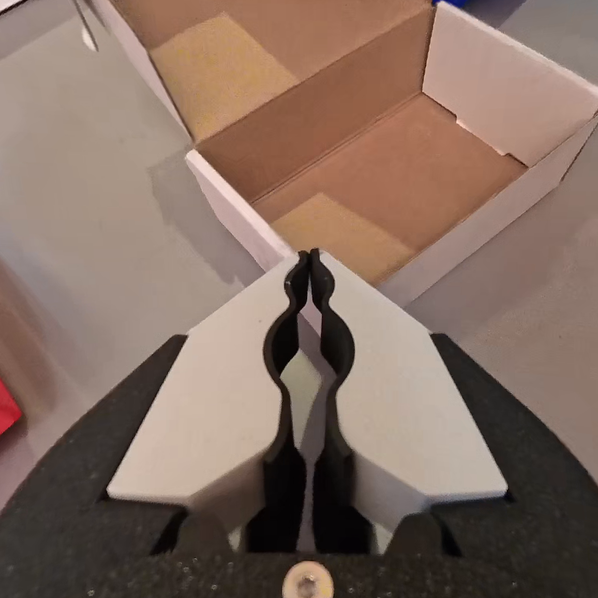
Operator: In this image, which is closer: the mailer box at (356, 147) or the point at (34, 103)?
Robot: The closer one is the mailer box at (356, 147).
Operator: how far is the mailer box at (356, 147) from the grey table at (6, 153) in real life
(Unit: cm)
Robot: Just about 23.1 cm.
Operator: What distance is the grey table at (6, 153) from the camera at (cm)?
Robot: Approximately 28.6 cm.
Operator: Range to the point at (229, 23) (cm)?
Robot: That's 20.1 cm.
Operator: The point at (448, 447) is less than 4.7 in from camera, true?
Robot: Yes.
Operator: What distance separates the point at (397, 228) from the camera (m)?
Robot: The point at (397, 228) sits about 0.217 m away.
